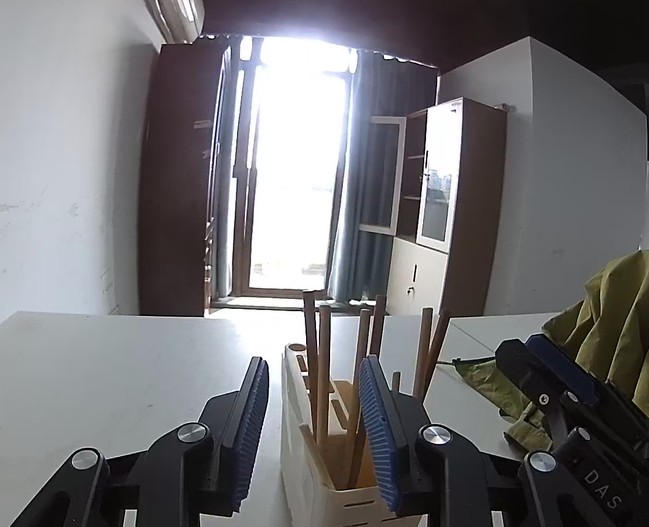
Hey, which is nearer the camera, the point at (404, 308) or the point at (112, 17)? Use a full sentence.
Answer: Of the point at (112, 17) and the point at (404, 308), the one nearer the lens is the point at (112, 17).
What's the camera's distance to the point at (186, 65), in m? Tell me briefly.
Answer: The point at (186, 65) sits 1.83 metres from the camera.
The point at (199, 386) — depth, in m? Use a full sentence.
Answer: The point at (199, 386) lies at roughly 0.53 metres from the camera.
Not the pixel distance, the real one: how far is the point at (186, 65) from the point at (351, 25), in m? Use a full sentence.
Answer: A straight line from the point at (186, 65) to the point at (351, 25) would be 1.49 metres long.
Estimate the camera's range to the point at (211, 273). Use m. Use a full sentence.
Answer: The distance between the lens and the point at (211, 273) is 2.94 metres.
